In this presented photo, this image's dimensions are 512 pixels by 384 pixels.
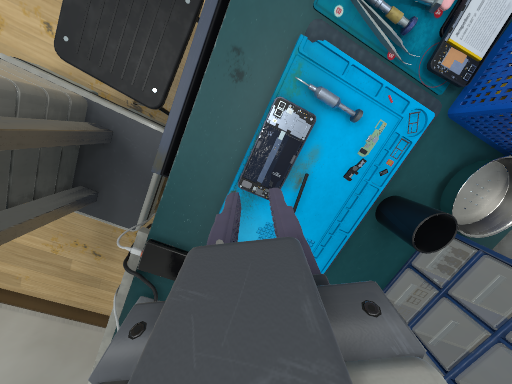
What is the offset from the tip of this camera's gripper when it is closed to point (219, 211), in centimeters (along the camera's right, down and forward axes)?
(-6.5, 3.0, 16.0)

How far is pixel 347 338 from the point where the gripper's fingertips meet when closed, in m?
0.130

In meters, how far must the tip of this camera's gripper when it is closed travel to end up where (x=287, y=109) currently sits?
0.175

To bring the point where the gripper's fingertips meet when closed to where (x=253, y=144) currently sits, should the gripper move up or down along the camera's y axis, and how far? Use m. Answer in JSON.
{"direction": "up", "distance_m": 0.083}

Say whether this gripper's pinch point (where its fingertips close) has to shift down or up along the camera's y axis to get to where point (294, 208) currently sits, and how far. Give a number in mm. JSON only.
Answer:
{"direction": "down", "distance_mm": 24}

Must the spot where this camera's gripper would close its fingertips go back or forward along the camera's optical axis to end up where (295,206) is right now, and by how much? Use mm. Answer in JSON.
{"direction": "forward", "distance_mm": 157}

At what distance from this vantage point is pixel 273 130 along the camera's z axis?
0.282 m

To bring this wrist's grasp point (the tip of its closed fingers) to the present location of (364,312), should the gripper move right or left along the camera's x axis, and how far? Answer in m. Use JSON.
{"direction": "right", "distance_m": 0.031}

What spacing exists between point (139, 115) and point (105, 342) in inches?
32.17

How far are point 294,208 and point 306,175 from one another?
63mm

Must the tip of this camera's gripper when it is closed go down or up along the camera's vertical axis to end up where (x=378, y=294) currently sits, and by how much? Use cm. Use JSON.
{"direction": "down", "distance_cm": 2.5}

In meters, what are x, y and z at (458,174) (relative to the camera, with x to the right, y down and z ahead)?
(0.357, -0.031, 0.317)

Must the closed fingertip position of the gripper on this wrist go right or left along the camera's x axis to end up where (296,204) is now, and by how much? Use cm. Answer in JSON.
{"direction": "right", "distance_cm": 7.4}

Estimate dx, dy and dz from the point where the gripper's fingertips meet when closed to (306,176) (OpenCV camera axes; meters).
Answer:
(0.088, -0.033, 0.141)

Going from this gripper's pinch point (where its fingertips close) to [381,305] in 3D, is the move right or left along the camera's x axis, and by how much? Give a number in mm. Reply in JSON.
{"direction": "right", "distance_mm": 37}

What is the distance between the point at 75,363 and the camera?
1.085 metres

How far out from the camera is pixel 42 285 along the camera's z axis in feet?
4.068

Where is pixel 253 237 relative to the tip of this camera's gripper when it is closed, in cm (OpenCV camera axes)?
(-0.4, 8.2, 17.8)

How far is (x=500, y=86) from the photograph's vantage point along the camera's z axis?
0.246 meters
